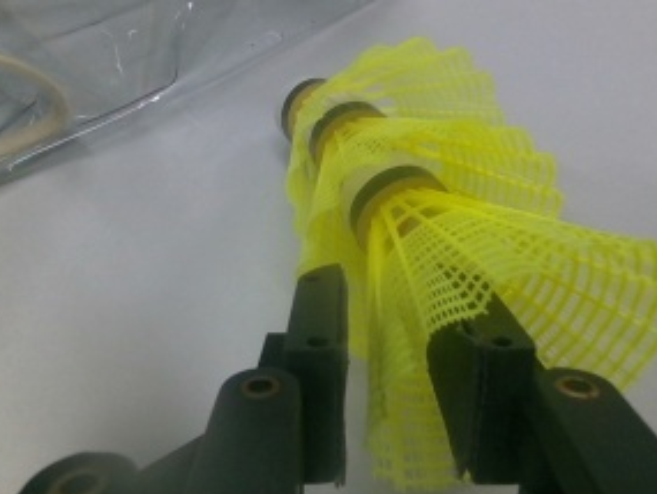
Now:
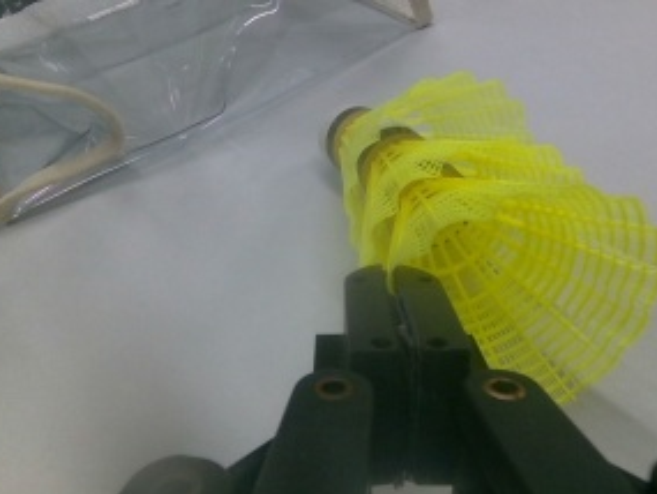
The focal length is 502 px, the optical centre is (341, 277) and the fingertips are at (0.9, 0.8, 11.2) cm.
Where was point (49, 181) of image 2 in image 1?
out of view
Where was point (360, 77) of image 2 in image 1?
[330, 43]
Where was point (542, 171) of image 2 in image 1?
[512, 157]
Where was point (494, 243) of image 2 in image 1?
[456, 239]
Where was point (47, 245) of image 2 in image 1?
out of view
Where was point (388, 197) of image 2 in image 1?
[332, 184]
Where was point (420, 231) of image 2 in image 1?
[370, 223]
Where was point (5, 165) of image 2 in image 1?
out of view
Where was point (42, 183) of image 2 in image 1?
out of view
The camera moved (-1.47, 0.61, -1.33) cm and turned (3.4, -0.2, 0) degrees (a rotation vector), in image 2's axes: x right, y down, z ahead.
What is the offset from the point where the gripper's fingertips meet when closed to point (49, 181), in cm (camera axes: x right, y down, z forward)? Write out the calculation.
Same point in image 1: out of view, so can't triangulate
Depth ≈ 21.7 cm
Right of the camera = (x - centre x) · depth / focal length = (49 - 341) · 21.7 / 502 = -12.6 cm
Down from the camera = (y - centre y) · depth / focal length = (181 - 277) · 21.7 / 502 = -4.1 cm
From the fingertips = (right, down, depth) - fingertips = (-12.6, -4.1, 21.7) - (0.9, 0.8, 11.2) = (-13.5, -4.9, 10.5) cm
Would closing now pinch that exact spot? no
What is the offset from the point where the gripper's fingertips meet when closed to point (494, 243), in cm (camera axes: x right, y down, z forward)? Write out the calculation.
Same point in image 1: (456, 239)
Lens distortion: small
With the camera's turn undone = (456, 239) rotated by (-3.4, 0.2, 0) degrees = (458, 269)
Shift in x = 458 - 494 = -36 px
Pixels from centre = 458 - 341 = 117 px
Depth = (focal length · move right - pixels from centre · move ahead) / shift = (502 · (-1.47) - 117 · (-1.33)) / (-36) = (-737.94 - (-155.61)) / (-36) = -582.33 / (-36) = 16.2 cm
Right of the camera = (x - centre x) · depth / focal length = (494 - 341) · 16.2 / 502 = 4.9 cm
Down from the camera = (y - centre y) · depth / focal length = (243 - 277) · 16.2 / 502 = -1.1 cm
From the fingertips = (right, down, depth) - fingertips = (4.9, -1.1, 16.2) - (0.9, 0.8, 11.2) = (4.0, -1.9, 5.0) cm
Would closing now pinch that exact spot? no
